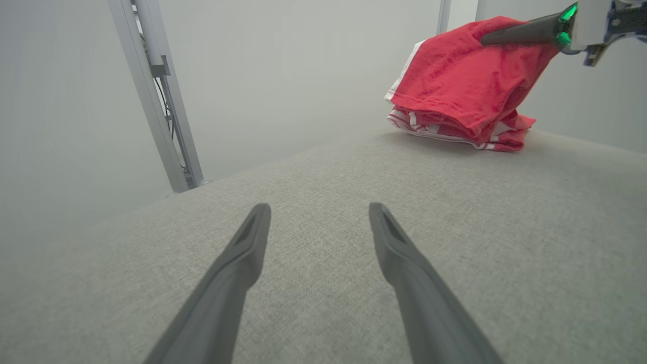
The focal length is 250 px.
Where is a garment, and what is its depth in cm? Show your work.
Position in the image: (465, 91)
Opposite edges: (405, 63), (529, 91)
Span in the image = √((529 - 405)² + (91 - 63)²) = 127 px
Real span ≈ 15.0 cm
Depth = focal length · real span / span in the image = 250 · 15.0 / 127 = 29.5 cm
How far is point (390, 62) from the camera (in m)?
0.824
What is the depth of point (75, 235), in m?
0.195
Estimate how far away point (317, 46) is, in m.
0.631
